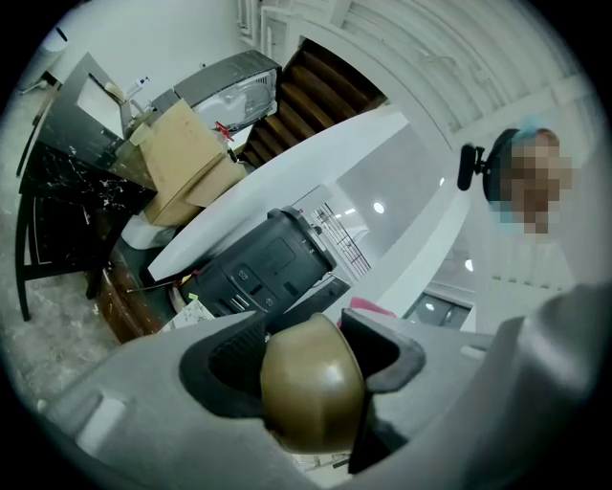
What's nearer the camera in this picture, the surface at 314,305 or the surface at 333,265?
the surface at 333,265
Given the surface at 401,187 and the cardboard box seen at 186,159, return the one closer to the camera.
the cardboard box seen at 186,159
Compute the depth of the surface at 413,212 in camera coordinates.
4.06m
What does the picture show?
A fisheye view from a gripper holding a rounded, brownish-gold object in a cluttered indoor space with a cardboard box, a dark bin and wooden stairs.
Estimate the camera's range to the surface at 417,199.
3.71m
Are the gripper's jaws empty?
No, they're holding something.
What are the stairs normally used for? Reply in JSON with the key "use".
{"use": "walking up or down between floors"}
